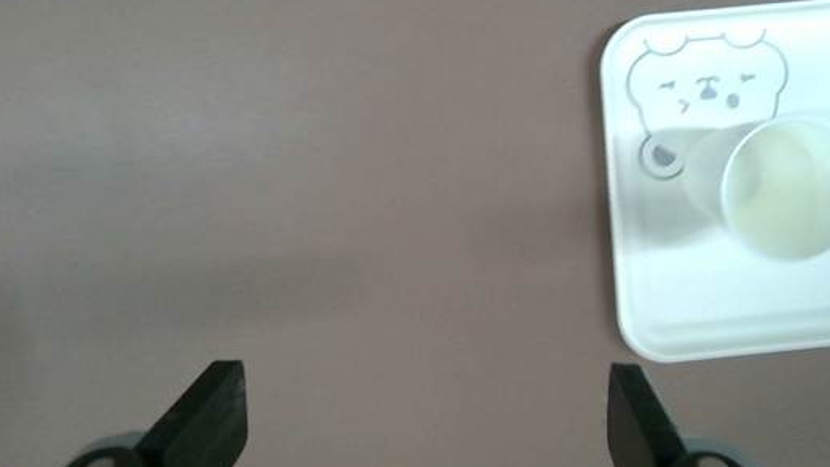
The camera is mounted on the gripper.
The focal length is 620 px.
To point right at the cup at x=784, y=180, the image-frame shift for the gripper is up.
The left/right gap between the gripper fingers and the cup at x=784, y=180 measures twenty-one centimetres to the right.
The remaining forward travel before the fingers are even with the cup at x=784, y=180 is twenty-three centimetres.
